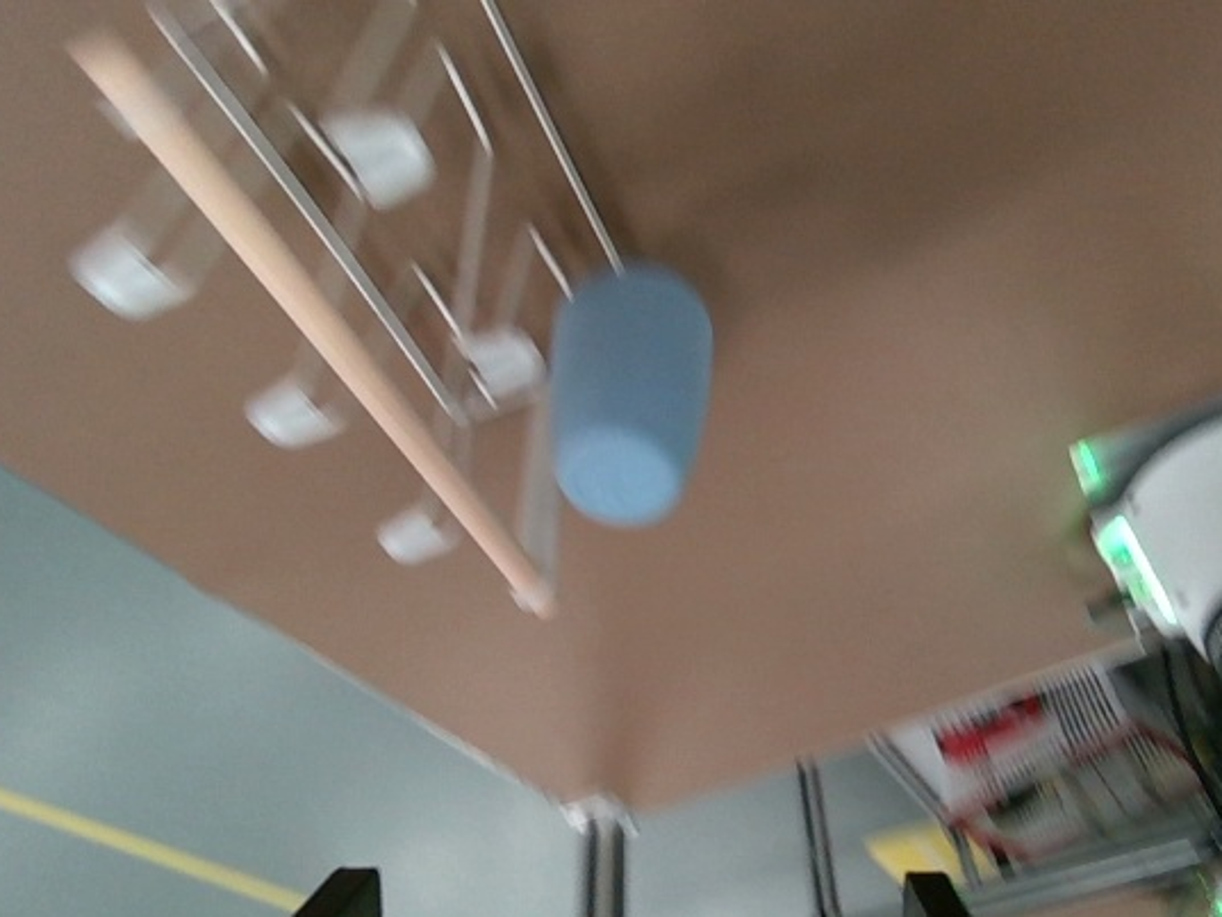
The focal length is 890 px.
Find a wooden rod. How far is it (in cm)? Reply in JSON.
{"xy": [312, 326], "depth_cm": 20.3}
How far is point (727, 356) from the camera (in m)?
0.511
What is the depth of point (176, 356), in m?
0.481
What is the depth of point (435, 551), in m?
0.615
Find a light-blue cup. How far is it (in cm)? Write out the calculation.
Location: (631, 394)
Edge pixels: (549, 387), (706, 403)
Span in the image = sqrt((706 - 549)^2 + (403 - 387)^2) = 158 px
Actual span ≈ 7.0 cm
Depth = focal length * actual span / span in the image = 890 * 7.0 / 158 = 39.4 cm
